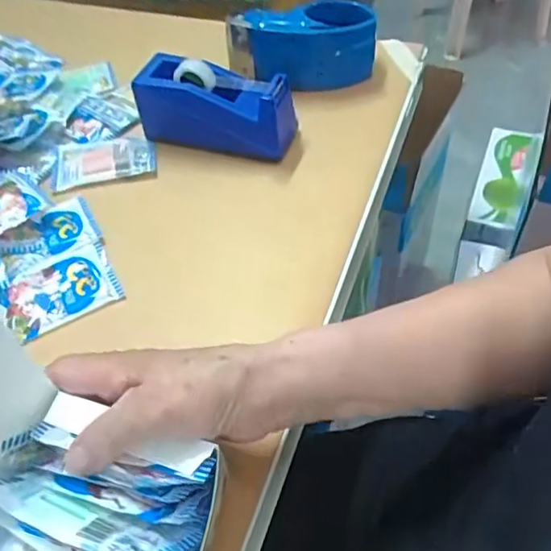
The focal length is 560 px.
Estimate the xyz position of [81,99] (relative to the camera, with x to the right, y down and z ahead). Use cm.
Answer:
(-21.4, -19.4, 61.6)

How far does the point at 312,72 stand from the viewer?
2.020 feet

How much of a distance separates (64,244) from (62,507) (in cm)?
26.4

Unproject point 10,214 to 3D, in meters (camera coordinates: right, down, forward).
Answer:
(-0.225, -0.052, 0.475)

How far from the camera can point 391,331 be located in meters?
0.331

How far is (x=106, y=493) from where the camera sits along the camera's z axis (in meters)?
0.292

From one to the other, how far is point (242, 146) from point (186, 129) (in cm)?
5.9

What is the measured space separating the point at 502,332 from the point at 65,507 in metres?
0.262

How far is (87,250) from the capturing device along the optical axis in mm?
478

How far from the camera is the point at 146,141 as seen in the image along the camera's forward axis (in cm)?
57.2

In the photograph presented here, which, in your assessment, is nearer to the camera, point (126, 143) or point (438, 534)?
point (438, 534)

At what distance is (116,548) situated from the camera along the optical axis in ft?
0.831

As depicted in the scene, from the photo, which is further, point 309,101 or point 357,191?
point 357,191

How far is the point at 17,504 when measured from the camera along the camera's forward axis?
0.275 metres

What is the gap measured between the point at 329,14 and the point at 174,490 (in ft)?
1.819

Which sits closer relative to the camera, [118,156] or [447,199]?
[118,156]

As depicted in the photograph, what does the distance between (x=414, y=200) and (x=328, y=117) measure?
305 millimetres

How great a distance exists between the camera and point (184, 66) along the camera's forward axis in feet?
1.731

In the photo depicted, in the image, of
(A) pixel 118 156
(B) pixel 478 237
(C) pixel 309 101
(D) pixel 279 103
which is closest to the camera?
(D) pixel 279 103

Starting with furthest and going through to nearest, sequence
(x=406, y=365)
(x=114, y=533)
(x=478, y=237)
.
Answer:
(x=478, y=237) → (x=406, y=365) → (x=114, y=533)

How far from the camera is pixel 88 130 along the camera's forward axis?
0.593 m

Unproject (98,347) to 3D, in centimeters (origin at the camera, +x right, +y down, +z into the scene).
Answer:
(-14.3, 5.8, 45.1)

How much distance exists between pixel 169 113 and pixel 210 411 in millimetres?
346
